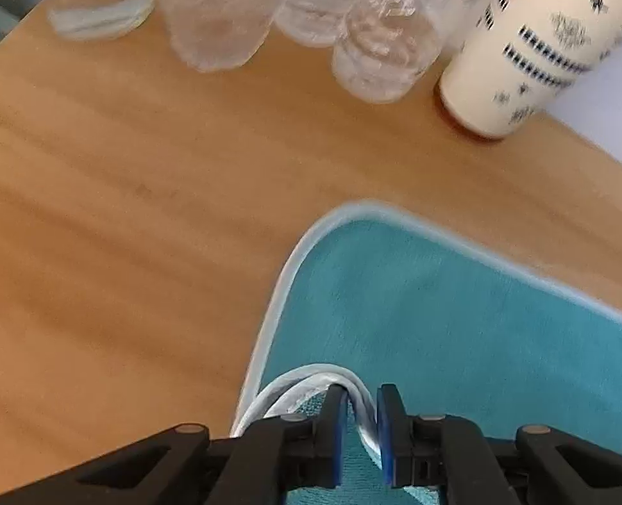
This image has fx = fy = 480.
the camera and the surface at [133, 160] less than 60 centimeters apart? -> Yes.
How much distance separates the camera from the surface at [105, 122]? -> 25.9 centimeters.
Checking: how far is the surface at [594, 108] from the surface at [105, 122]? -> 36.9 centimeters.
